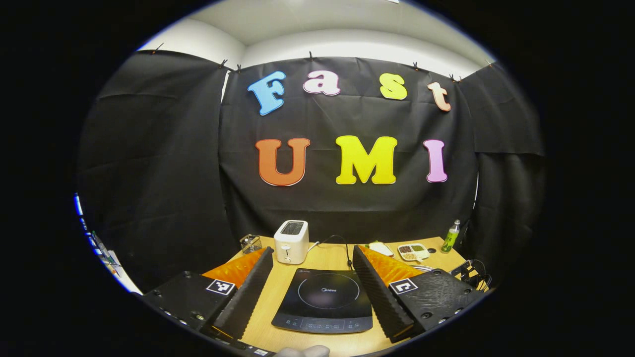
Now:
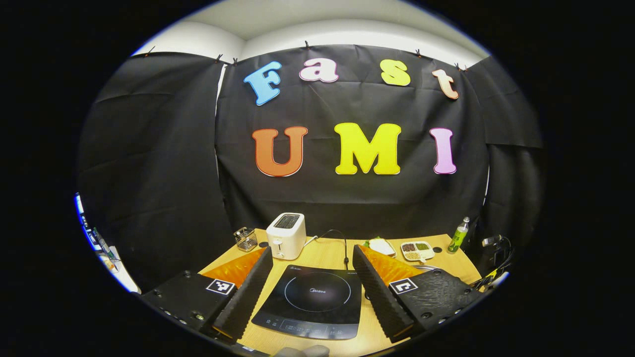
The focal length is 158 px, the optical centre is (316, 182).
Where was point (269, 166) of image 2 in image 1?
[272, 176]
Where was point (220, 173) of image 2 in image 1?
[222, 181]
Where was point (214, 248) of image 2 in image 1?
[216, 255]
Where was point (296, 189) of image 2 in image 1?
[298, 198]
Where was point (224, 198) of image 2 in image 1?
[226, 206]
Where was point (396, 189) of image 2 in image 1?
[392, 197]
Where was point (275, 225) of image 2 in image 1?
[281, 231]
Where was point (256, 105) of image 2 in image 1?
[260, 115]
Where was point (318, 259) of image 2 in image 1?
[323, 262]
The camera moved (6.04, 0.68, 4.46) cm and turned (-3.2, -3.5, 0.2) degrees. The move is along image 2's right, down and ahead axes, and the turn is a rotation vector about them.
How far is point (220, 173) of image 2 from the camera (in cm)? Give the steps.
In image 1: (222, 181)
Lens distortion: too large to triangulate
Depth by eye ≈ 81.4 cm
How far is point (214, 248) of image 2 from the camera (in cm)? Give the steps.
In image 1: (216, 255)
Lens distortion: too large to triangulate
Depth by eye ≈ 74.5 cm
